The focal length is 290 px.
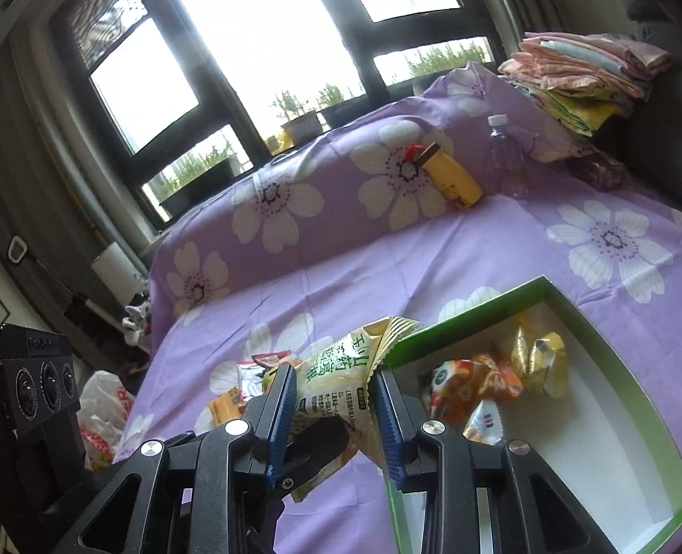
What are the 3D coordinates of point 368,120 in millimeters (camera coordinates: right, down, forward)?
(69, -383, 639)

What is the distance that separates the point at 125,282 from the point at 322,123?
1138 mm

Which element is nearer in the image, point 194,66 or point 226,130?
point 194,66

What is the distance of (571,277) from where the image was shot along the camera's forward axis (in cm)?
29.7

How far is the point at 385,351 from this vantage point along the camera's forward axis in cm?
11.8

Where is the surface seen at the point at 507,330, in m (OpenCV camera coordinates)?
(0.169, 0.051, 0.256)

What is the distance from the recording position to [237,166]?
126.9cm

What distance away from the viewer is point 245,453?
0.223ft

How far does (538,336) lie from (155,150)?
1529 millimetres

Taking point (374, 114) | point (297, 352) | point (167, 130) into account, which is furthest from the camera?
point (167, 130)

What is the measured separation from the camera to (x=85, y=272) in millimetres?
1035

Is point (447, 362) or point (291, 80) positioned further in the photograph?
point (291, 80)

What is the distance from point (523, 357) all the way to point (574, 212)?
0.365 metres

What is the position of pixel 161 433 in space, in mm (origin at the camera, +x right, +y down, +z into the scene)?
(-306, 261, 373)

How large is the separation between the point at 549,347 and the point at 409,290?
224 mm

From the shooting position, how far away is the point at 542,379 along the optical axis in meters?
0.191

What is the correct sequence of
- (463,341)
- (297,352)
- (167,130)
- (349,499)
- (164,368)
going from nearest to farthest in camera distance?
1. (349,499)
2. (463,341)
3. (297,352)
4. (164,368)
5. (167,130)

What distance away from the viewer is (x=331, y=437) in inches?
4.09

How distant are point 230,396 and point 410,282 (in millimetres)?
307

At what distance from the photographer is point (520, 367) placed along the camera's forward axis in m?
0.205

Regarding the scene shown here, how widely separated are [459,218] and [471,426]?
39.4cm

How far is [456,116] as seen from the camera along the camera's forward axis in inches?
20.40

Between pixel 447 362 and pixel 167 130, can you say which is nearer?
pixel 447 362
